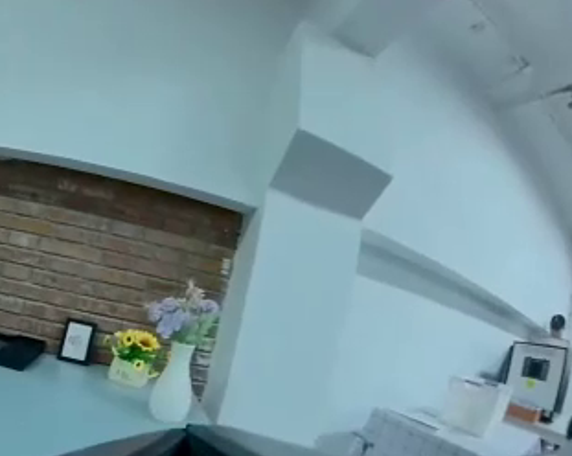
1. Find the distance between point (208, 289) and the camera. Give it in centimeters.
100.3 cm from the camera.
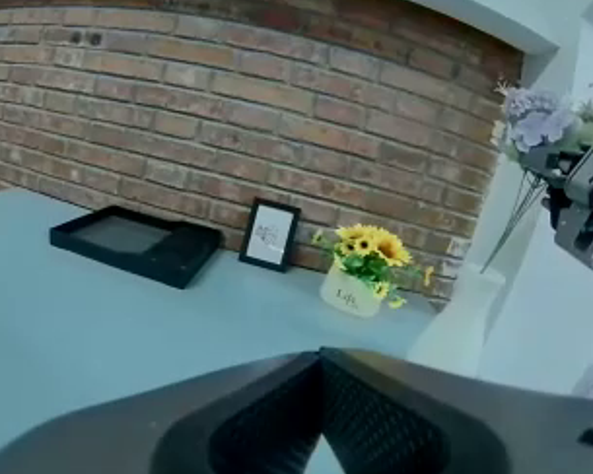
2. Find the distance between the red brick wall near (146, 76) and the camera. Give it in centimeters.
61.1 cm from the camera.
